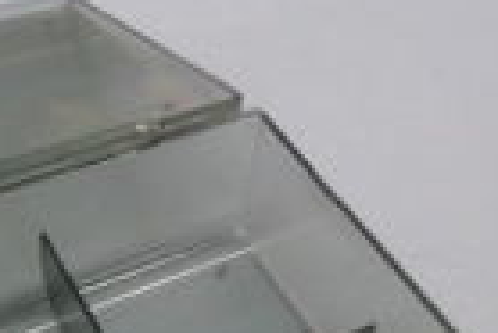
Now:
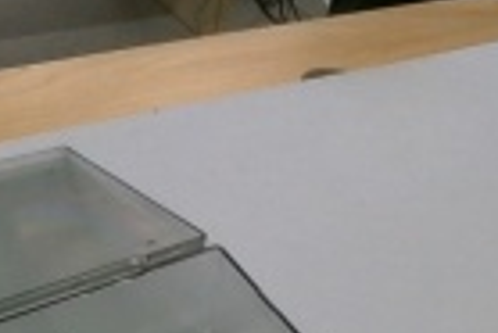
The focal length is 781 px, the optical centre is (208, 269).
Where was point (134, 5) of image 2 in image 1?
out of view
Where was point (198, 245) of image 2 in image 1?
[232, 109]
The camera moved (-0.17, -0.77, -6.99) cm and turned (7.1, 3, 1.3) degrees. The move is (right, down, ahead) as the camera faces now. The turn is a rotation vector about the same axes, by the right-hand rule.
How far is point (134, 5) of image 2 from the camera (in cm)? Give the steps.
Same point in image 1: out of view, so can't triangulate
Depth ≈ 184.2 cm
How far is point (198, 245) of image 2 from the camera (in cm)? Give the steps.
Same point in image 1: (232, 109)
Lens distortion: small
With the camera's turn undone = (232, 109) rotated by (-7.1, -3, -1.3) degrees = (189, 208)
Disparity in y = 208 - 245 = -37 px
Pixels from centre = 208 - 269 = -61 px
Depth = (focal length × move down - pixels from centre × move ahead) / disparity = (781 × (-0.77) - (-61) × (-6.99)) / (-37) = (-601.37 - 426.39) / (-37) = -1027.76 / (-37) = 27.8 cm
